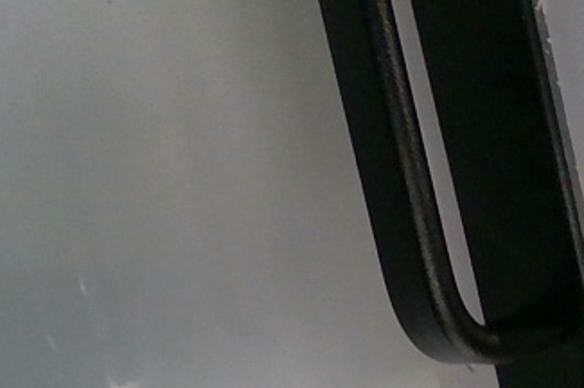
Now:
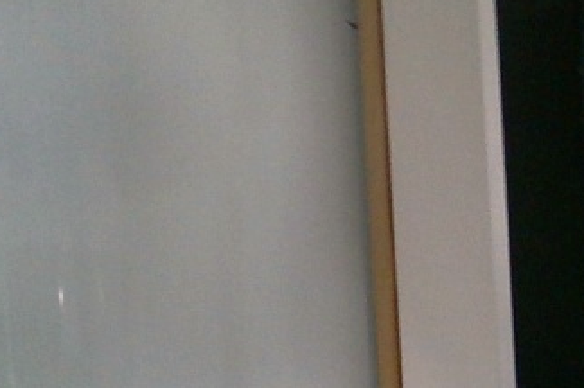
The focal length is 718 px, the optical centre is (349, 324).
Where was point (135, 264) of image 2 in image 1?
[252, 203]
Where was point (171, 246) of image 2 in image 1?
[274, 187]
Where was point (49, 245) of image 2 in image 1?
[194, 195]
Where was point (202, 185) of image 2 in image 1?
[287, 139]
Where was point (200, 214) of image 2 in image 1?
[289, 161]
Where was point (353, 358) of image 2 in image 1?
hidden
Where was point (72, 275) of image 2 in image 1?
[213, 215]
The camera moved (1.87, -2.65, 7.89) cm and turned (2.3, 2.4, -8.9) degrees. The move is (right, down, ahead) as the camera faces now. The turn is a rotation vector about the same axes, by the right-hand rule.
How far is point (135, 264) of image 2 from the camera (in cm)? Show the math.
In image 1: (252, 203)
Lens distortion: small
With the camera's turn undone = (252, 203) rotated by (-2.3, -2.4, 8.9) degrees = (240, 216)
Disparity in x = 240 - 135 = 105 px
Pixels from centre = 240 - 349 = -109 px
Depth = (focal length * move right - pixels from centre * move ahead) / disparity = (718 * 1.87 - (-109) * 7.89) / 105 = (1342.66 - (-860.01)) / 105 = 2202.67 / 105 = 21.0 cm
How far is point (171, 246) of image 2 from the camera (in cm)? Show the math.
In image 1: (274, 187)
Lens distortion: small
With the camera's turn undone = (274, 187) rotated by (-2.3, -2.4, 8.9) degrees = (264, 204)
Disparity in x = 264 - 171 = 93 px
Pixels from centre = 264 - 349 = -85 px
Depth = (focal length * move right - pixels from centre * move ahead) / disparity = (718 * 1.87 - (-85) * 7.89) / 93 = (1342.66 - (-670.65)) / 93 = 2013.31 / 93 = 21.6 cm
